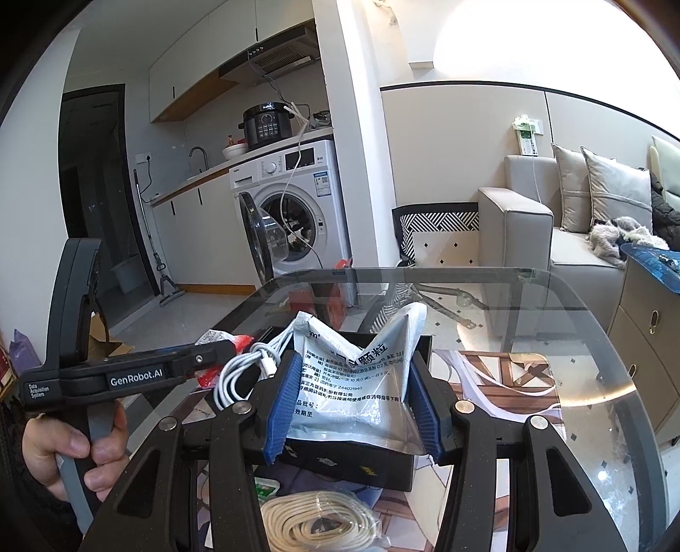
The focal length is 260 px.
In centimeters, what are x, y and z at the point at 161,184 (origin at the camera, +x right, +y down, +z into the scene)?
(-169.6, -97.6, 170.4)

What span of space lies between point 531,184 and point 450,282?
3.627 feet

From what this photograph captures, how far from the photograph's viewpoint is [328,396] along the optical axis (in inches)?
4.24

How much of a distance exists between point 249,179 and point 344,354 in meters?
1.304

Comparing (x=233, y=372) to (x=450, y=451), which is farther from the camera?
(x=233, y=372)

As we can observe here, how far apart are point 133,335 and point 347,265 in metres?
1.640

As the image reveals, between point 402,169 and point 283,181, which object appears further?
point 402,169

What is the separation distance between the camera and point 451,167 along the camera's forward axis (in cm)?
132.3

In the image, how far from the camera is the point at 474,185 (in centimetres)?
132.3

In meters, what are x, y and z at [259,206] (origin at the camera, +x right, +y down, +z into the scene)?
(-0.471, -0.444, 1.206)

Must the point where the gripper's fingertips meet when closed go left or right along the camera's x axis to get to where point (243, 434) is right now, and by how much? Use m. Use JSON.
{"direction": "left", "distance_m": 0.034}

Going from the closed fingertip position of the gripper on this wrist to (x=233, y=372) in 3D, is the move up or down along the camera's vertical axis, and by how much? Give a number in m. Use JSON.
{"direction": "down", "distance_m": 0.024}

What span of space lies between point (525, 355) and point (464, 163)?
139.1cm

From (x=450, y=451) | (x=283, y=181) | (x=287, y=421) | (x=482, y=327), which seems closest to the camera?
(x=450, y=451)

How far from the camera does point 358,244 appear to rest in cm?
119.3

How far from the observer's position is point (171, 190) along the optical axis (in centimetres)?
151.4

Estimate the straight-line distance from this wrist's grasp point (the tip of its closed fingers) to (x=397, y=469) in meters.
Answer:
0.085

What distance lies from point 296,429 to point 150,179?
8.221 ft

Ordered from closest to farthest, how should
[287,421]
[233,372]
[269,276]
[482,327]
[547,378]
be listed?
[287,421], [233,372], [547,378], [482,327], [269,276]

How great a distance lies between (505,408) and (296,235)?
1185 millimetres

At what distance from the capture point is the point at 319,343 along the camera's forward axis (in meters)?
0.122

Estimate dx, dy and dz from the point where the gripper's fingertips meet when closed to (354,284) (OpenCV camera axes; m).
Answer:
(0.003, -0.057, 0.433)

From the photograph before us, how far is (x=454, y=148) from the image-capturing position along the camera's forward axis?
4.144ft

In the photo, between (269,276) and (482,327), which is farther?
(269,276)

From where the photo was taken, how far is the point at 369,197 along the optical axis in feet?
3.518

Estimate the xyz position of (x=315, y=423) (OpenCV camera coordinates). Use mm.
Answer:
(-16, 56, 101)

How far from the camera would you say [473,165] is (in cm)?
126.8
